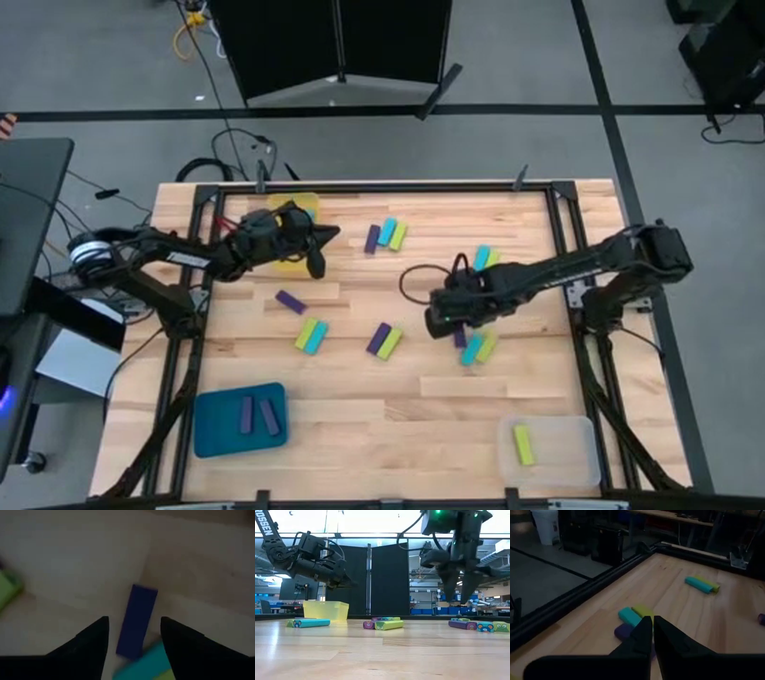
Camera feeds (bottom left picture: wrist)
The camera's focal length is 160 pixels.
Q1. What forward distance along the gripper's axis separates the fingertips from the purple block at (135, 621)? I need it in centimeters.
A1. Around 3.6 cm forward.

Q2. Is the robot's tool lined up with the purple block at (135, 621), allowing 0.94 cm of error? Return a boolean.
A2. false

